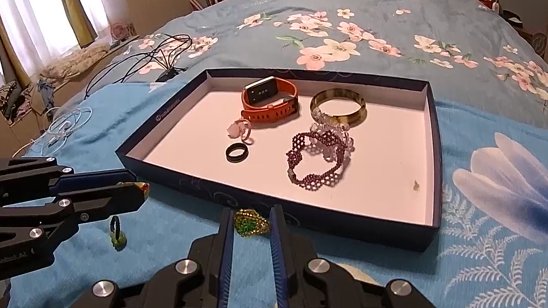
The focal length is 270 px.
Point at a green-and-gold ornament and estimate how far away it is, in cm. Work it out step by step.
Location: (250, 222)
Opposite edges: (252, 208), (252, 236)
Span in the image = 236 - 208 = 28 px
Physical span ≈ 1.4 cm
Distance = focal length × physical span / span in the image = 270 × 1.4 / 28 = 13.5 cm
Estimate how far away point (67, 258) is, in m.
0.20
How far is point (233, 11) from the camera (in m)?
1.13
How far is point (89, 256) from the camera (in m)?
0.20
